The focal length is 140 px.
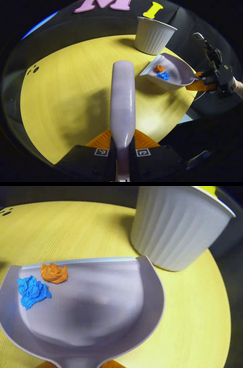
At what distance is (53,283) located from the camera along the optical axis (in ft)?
0.536

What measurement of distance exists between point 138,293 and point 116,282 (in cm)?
3.5

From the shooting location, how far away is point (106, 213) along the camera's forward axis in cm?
31.8

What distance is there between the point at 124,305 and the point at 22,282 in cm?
15.1

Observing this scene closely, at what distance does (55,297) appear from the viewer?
154 millimetres

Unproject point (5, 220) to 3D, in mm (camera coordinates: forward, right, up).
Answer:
(251, -323, 228)

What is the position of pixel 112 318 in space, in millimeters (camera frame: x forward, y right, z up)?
(155, -9, -57)

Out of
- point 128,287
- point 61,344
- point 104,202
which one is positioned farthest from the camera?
point 104,202

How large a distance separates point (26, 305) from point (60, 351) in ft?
0.289

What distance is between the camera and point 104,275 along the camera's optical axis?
18.3cm

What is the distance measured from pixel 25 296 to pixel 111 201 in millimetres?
397

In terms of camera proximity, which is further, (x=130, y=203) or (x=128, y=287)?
(x=130, y=203)

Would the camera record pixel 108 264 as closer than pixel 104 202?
Yes

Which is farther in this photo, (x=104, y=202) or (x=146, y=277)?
(x=104, y=202)

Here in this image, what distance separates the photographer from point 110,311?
0.159 meters

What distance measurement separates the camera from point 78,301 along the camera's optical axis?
15.9 centimetres

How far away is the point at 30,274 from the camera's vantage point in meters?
0.161

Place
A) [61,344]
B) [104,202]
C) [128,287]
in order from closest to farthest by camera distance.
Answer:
[61,344], [128,287], [104,202]

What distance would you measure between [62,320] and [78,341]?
0.121 feet

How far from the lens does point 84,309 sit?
0.155 metres

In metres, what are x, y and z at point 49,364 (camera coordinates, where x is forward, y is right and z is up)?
(0.082, -0.060, -0.091)

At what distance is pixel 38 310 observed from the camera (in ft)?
0.461

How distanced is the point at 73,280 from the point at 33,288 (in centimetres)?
5.8
